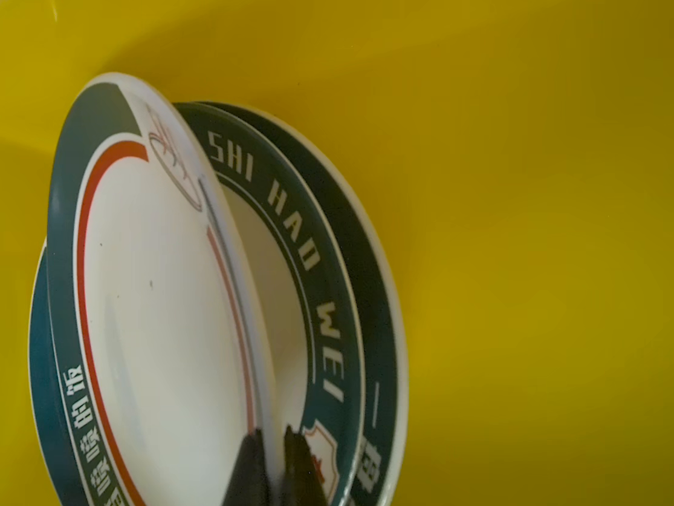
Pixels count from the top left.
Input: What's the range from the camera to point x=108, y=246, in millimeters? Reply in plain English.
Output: Point x=108, y=246 sits 160 millimeters from the camera.
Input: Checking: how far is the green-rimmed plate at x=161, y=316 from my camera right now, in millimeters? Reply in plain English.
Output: In this image, the depth of the green-rimmed plate at x=161, y=316 is roughly 151 millimeters.
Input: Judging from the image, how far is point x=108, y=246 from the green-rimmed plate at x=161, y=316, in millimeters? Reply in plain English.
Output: Point x=108, y=246 and the green-rimmed plate at x=161, y=316 are 39 millimeters apart.
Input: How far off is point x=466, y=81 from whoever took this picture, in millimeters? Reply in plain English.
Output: Relative to the camera, point x=466, y=81 sits at a depth of 149 millimeters.
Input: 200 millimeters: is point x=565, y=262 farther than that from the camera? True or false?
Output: false
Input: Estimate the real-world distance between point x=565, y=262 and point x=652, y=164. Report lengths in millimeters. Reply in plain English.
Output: Point x=565, y=262 and point x=652, y=164 sit about 34 millimeters from each other.
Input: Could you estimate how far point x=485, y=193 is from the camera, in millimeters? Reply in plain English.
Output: Point x=485, y=193 appears at a camera distance of 148 millimeters.
